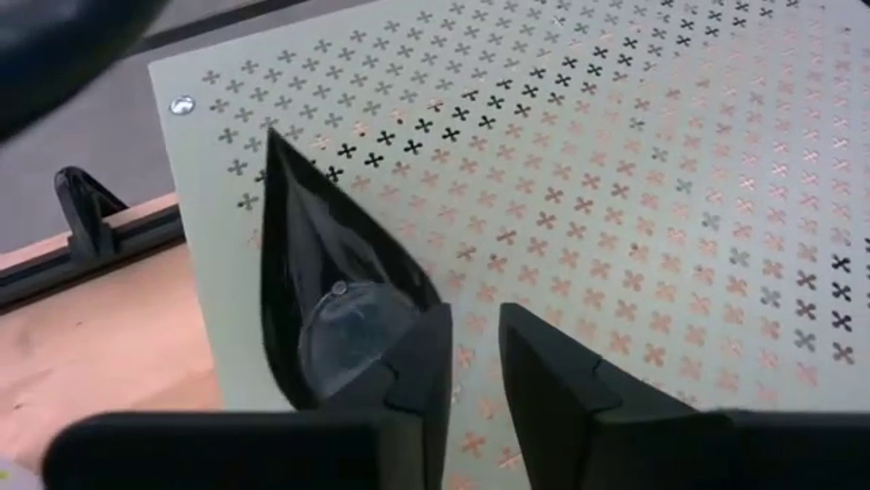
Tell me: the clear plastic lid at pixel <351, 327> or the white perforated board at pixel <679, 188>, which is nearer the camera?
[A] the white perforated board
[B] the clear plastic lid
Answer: [B]
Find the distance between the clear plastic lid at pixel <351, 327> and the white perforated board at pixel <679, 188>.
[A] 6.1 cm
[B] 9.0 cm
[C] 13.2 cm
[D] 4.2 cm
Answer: [C]
